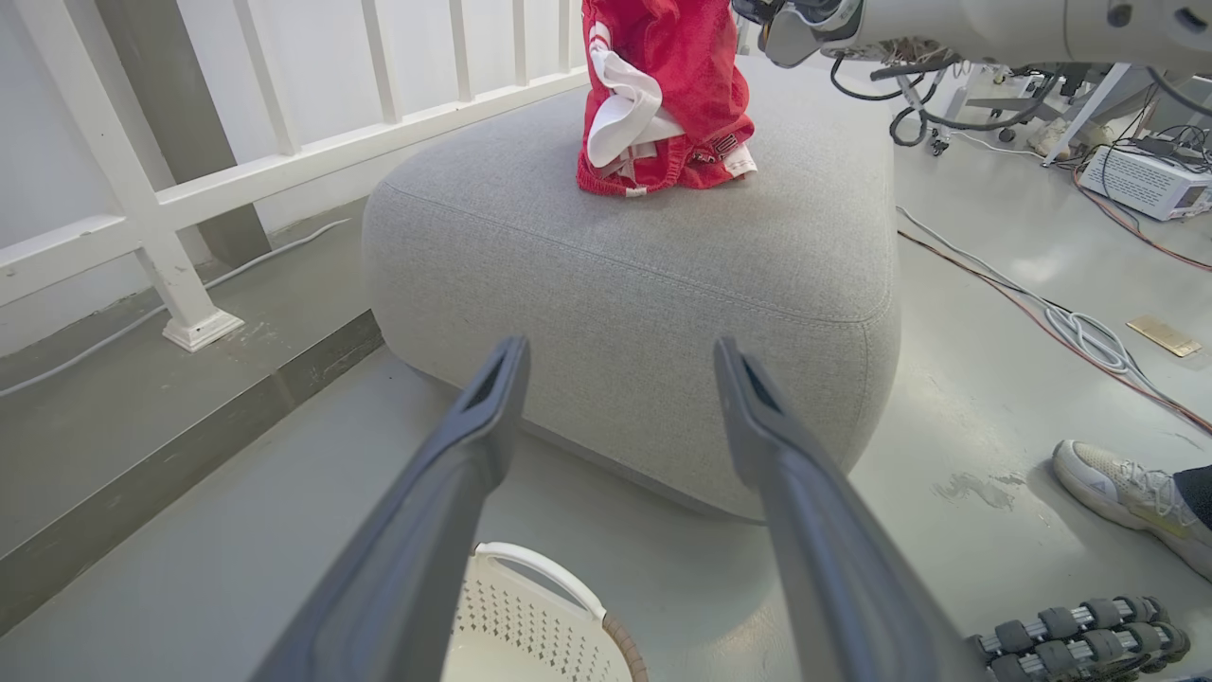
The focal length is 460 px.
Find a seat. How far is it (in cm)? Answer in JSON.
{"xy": [616, 276], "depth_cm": 37.4}
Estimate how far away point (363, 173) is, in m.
0.966
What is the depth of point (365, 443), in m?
0.577
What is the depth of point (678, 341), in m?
0.363
